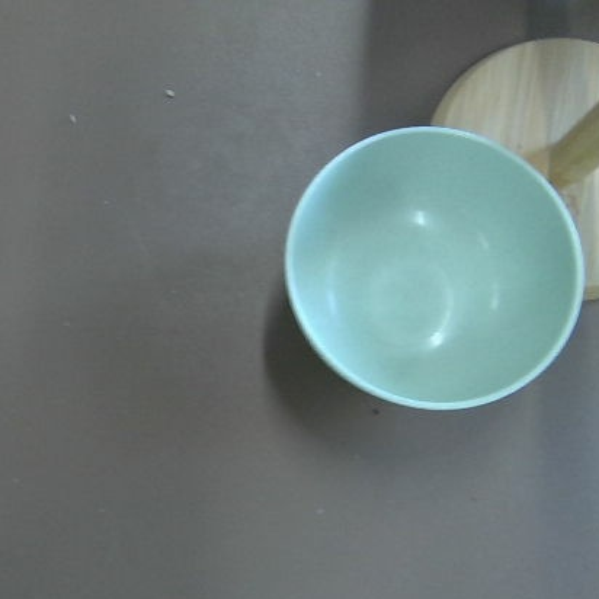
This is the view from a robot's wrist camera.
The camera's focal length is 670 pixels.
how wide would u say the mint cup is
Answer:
about 133 millimeters
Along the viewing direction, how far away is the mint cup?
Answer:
about 351 millimeters
